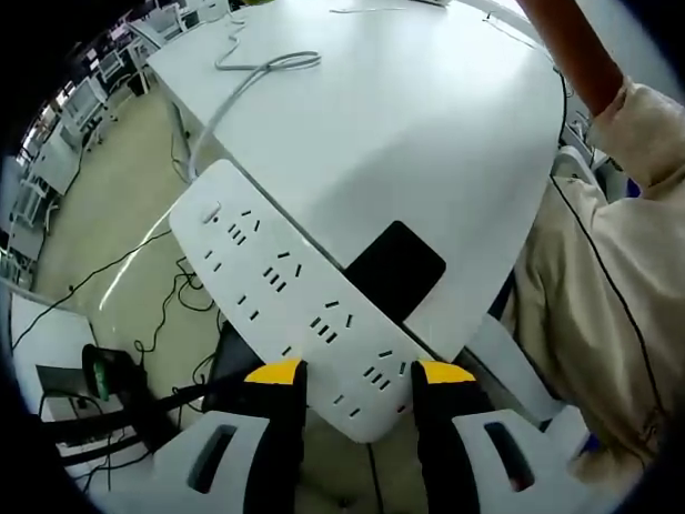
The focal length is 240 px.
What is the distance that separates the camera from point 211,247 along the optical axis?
14.6cm

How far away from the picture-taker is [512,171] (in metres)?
0.185

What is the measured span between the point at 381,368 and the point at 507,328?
275 millimetres

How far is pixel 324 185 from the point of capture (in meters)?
0.172

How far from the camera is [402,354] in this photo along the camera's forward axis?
125mm

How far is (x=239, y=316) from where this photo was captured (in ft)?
0.440

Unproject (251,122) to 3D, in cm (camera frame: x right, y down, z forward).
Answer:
(-9.4, -13.5, 19.5)

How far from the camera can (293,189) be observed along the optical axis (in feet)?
0.560

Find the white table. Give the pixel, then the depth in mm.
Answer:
[429,121], 198 mm

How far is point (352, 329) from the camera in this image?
130 millimetres

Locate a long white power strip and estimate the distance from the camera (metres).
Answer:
(284,293), 0.136 metres

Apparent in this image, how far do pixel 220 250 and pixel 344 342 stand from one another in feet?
0.334

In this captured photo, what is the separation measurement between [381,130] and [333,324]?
17.2cm

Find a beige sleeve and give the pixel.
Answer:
[648,138]

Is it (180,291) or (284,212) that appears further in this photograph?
(180,291)

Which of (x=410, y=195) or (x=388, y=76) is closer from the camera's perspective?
(x=410, y=195)

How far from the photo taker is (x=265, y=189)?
0.561 ft

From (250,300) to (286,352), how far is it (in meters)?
0.039

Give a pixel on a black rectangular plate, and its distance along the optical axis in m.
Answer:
(398, 268), 0.152 m

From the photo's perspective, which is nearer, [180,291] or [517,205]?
[517,205]

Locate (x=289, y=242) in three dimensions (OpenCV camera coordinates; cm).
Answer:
(-3.3, -0.9, 14.4)
